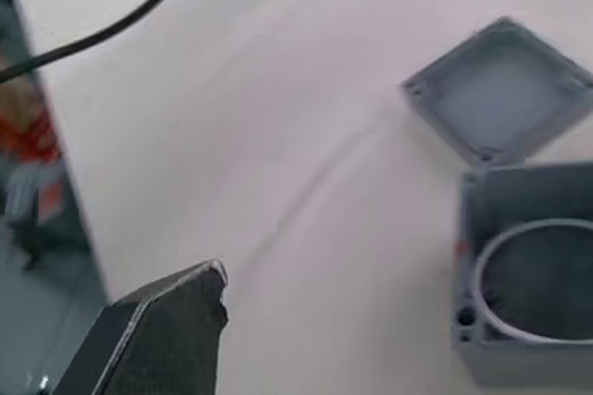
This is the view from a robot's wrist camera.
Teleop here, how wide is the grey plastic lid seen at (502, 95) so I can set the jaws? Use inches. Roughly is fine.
3 in.
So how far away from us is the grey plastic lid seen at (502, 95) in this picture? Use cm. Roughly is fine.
30 cm.
